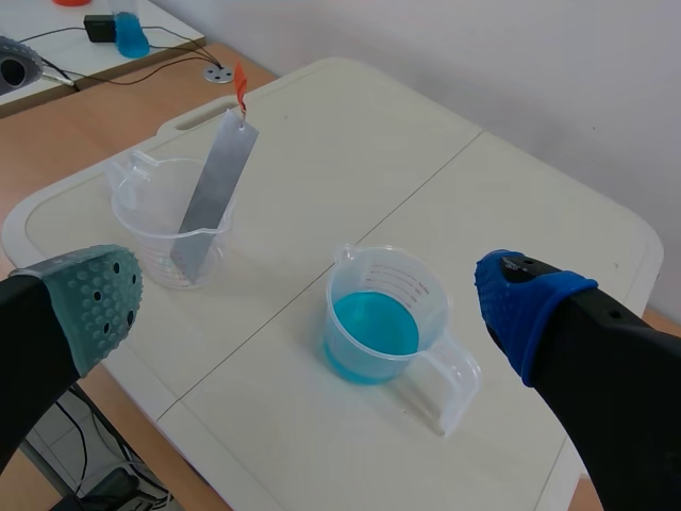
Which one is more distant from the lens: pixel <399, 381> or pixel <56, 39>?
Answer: Of the pair pixel <399, 381> and pixel <56, 39>, the one farther out is pixel <56, 39>.
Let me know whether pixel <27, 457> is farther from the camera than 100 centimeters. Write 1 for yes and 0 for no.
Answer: 0
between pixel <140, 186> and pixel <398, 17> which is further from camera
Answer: For pixel <140, 186> versus pixel <398, 17>, the deeper object is pixel <398, 17>.
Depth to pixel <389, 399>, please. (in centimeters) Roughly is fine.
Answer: From the look of it, pixel <389, 399> is 34 centimeters from the camera.
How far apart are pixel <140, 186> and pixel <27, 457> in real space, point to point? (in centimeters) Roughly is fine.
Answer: The estimated distance from pixel <27, 457> to pixel <140, 186> is 36 centimeters.
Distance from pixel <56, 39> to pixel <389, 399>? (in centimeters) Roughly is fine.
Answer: Straight-line distance, pixel <389, 399> to pixel <56, 39>: 108 centimeters.
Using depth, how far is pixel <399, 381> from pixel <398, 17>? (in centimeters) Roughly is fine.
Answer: The direct distance between pixel <399, 381> and pixel <398, 17> works out to 64 centimeters.
